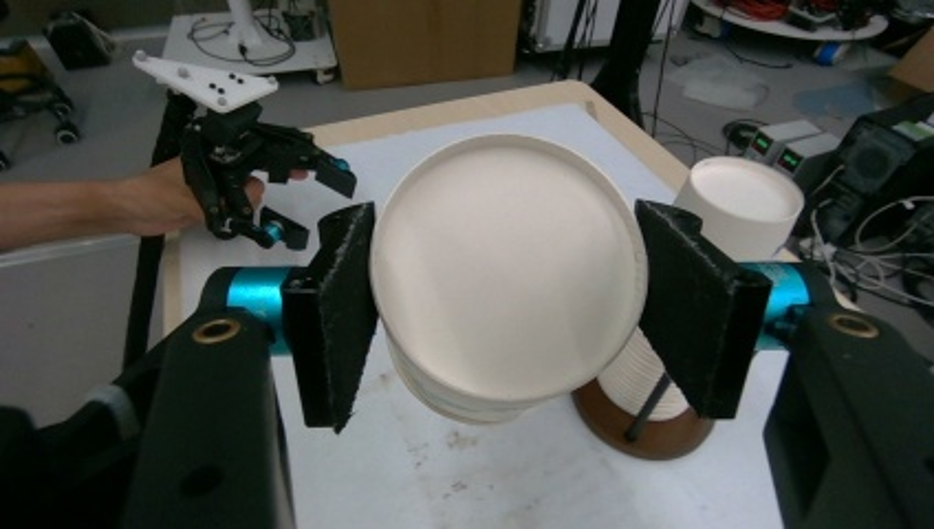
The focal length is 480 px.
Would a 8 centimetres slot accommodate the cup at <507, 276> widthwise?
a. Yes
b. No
a. Yes
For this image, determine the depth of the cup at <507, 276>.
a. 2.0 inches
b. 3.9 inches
b. 3.9 inches
